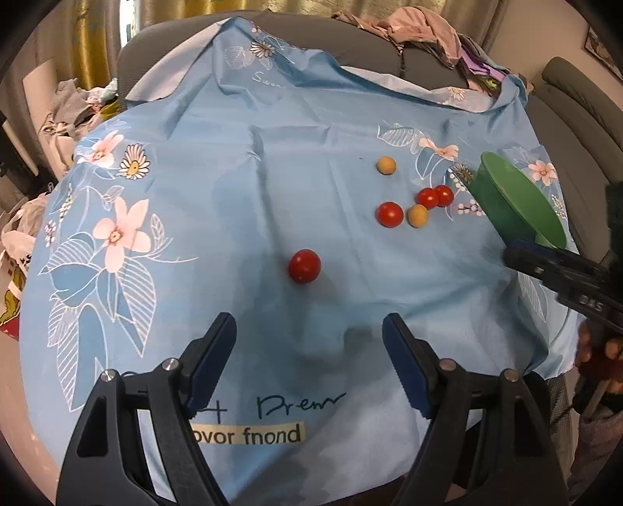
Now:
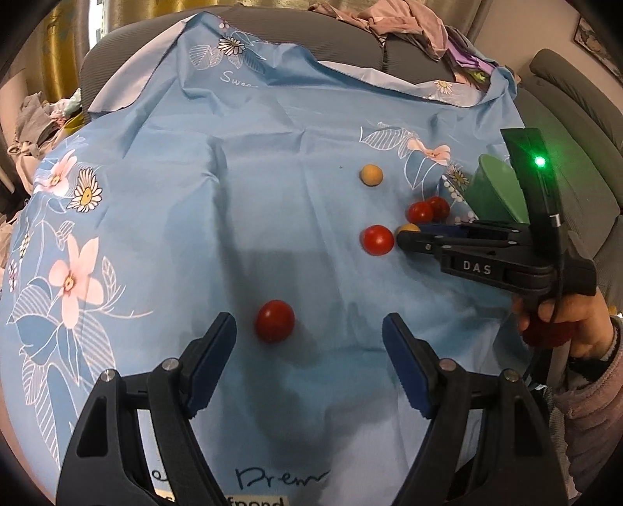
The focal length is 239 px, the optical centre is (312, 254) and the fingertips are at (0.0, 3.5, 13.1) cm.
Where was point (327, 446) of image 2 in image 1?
[346, 369]
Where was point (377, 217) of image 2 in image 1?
[391, 198]
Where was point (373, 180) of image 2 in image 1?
[388, 170]
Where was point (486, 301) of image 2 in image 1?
[486, 272]
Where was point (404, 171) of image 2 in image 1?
[415, 164]
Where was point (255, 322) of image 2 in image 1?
[288, 266]
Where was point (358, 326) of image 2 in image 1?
[372, 281]
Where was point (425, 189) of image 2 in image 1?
[432, 179]
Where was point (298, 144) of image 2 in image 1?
[325, 137]
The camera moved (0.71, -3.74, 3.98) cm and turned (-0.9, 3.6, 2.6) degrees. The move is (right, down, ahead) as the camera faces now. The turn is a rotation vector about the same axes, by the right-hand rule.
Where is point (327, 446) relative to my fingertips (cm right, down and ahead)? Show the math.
Match in image 1: (346, 369)
Lens distortion: too large to triangulate
Depth by eye ≈ 11.2 cm
Right of the camera ≈ 0.9 cm
Down from the camera ≈ 11.8 cm
From the fingertips = (right, down, depth) - fingertips = (0.9, 11.8, 11.2) - (0.0, 3.5, 13.1) = (0.9, 8.3, -1.9) cm
Between the fingers? no
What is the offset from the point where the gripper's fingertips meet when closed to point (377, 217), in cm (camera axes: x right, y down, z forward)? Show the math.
Match in image 1: (391, 198)
Lens distortion: too large to triangulate
Depth by eye ≈ 24.5 cm
Right of the camera ≈ 6.9 cm
Down from the camera ≈ -3.9 cm
From the fingertips = (right, down, depth) - fingertips = (6.9, -3.9, 24.5) - (0.0, 3.5, 13.1) = (6.9, -7.4, 11.4) cm
Between the fingers? no
